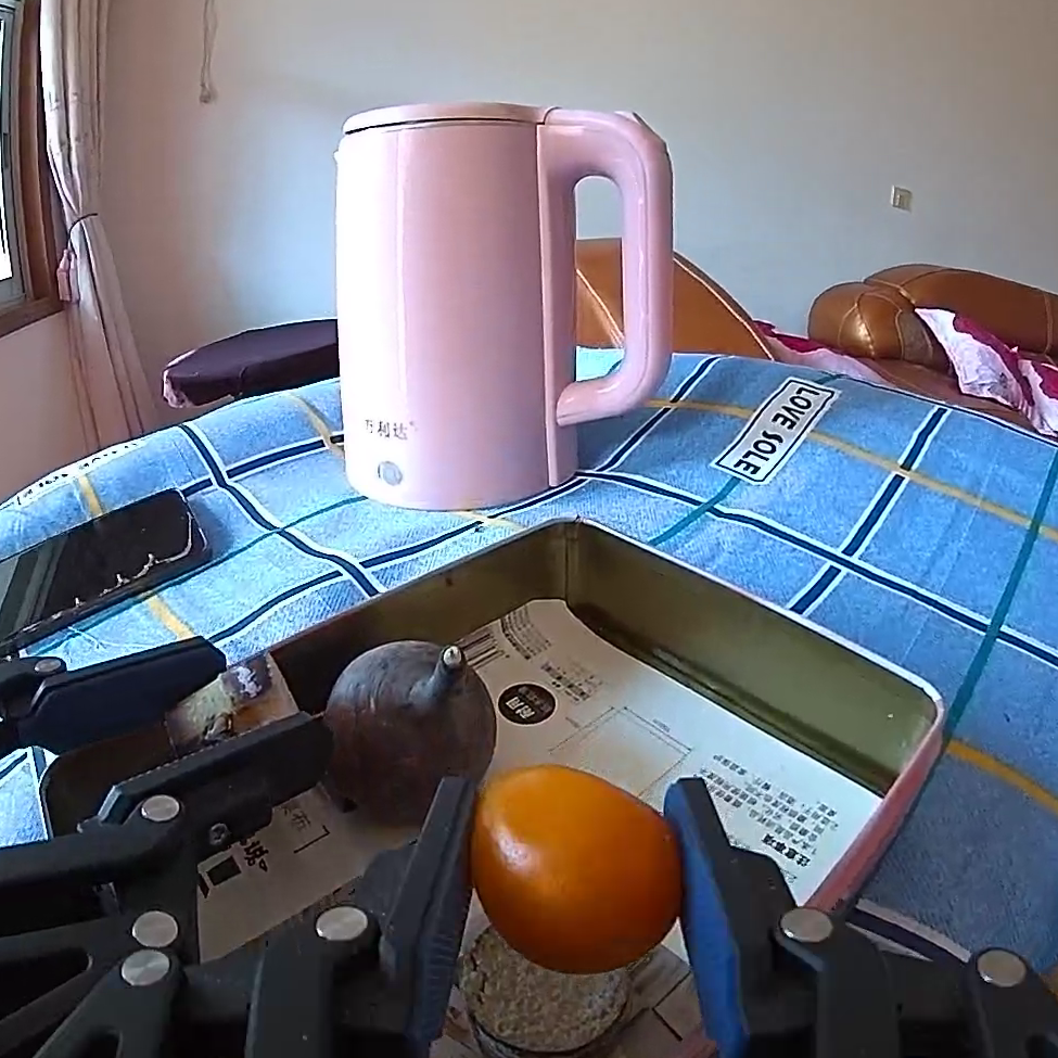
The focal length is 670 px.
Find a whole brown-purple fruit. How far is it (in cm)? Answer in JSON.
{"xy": [396, 735], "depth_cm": 16.0}
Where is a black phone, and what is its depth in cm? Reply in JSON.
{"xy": [92, 556], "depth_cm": 28.7}
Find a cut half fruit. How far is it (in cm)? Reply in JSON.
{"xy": [548, 1006], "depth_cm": 11.1}
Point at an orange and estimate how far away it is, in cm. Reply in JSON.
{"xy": [575, 870], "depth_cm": 9.7}
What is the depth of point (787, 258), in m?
2.098
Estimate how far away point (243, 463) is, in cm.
36.9
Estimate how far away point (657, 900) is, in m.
0.098
